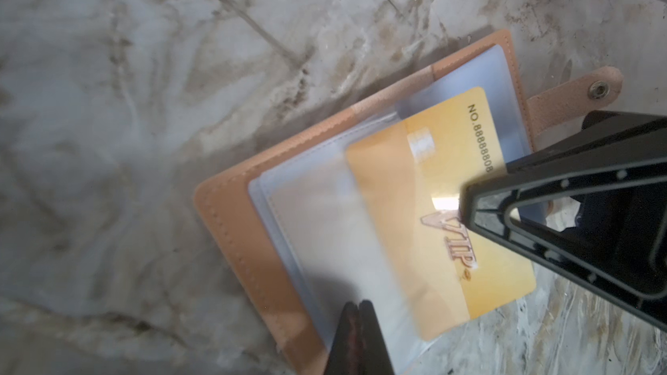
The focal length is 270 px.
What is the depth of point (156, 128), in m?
0.078
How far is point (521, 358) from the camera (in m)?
0.155
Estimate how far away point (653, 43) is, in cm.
24.8
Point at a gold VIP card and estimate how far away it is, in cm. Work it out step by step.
Location: (414, 164)
Endpoints: (411, 116), (490, 310)
Apparent span = sqrt((490 - 411)^2 + (310 - 116)^2) = 209 px
Physical span ≈ 7.9 cm
Distance from the camera = focal length * physical span / apparent span = 270 * 7.9 / 209 = 10.2 cm
